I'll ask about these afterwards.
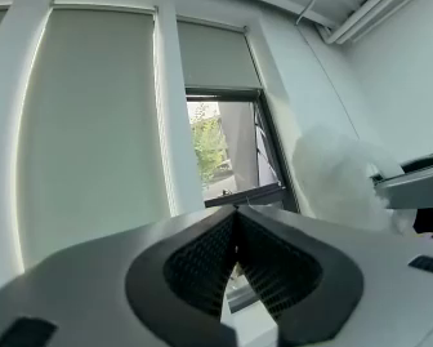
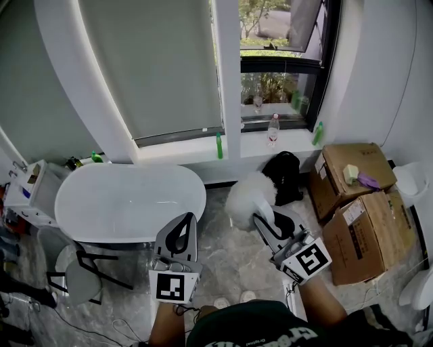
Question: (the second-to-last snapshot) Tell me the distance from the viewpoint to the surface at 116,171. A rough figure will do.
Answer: 1.0m

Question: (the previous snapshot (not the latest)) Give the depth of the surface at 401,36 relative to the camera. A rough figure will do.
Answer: 1.3m

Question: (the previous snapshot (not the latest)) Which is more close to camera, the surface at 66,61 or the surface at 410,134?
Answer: the surface at 66,61

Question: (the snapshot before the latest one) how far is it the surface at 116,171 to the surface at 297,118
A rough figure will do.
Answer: 1.2m

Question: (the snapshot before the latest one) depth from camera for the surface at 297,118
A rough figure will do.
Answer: 1.2m

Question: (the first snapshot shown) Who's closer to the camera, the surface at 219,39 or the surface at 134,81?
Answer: the surface at 134,81

